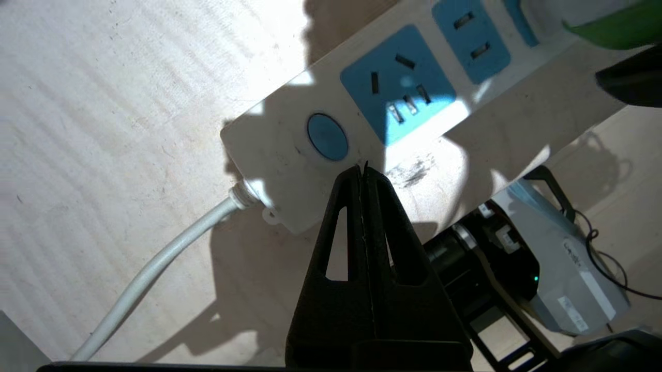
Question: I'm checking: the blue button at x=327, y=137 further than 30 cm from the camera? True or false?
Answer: False.

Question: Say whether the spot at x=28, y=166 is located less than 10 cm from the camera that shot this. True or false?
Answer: False.

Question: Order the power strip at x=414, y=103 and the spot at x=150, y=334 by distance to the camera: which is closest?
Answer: The power strip at x=414, y=103 is the nearer one.

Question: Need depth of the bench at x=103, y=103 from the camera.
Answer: The camera is 16.7 cm from the bench at x=103, y=103.

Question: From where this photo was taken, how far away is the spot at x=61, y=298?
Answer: Its depth is about 17.2 cm.

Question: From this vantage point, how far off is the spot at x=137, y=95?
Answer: It's roughly 16.8 cm from the lens.

